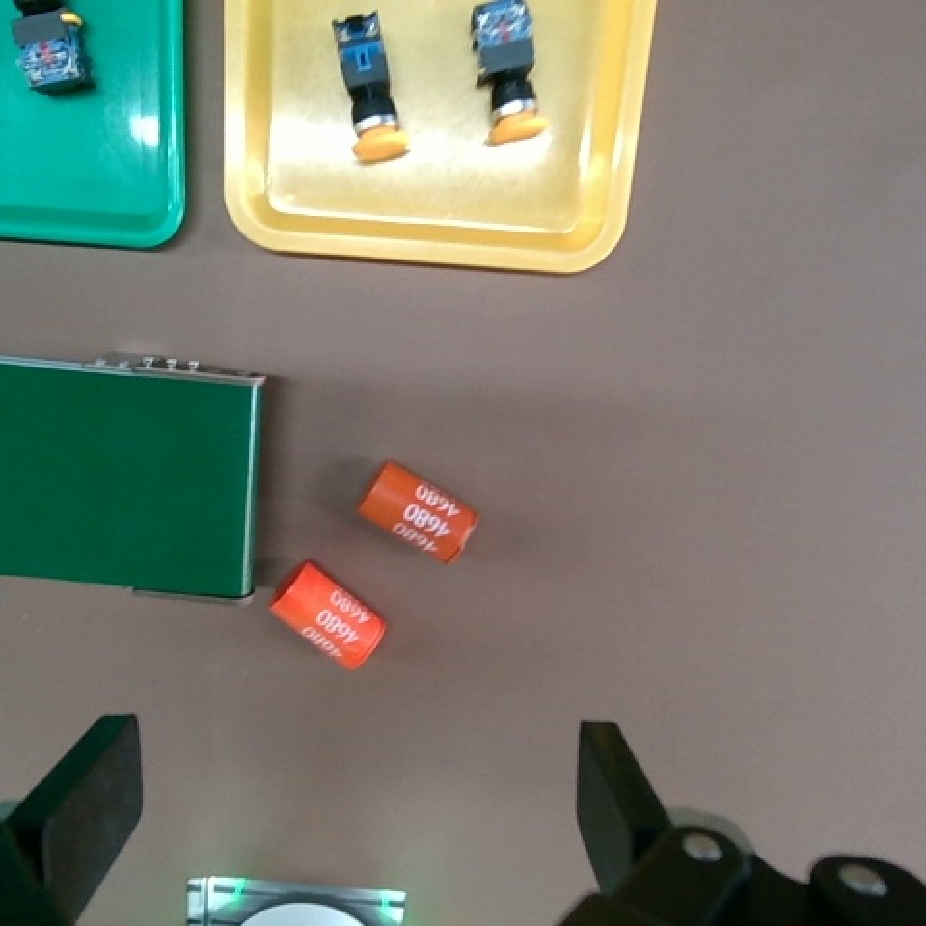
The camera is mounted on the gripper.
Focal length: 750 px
axial distance tip to the orange printed cylinder near [404, 502] (inches):
15.0
claw tip to the yellow tray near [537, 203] distance (inches):
17.2
lateral move to align with the orange printed cylinder near [404, 502] (inches; positive means right):
0.2
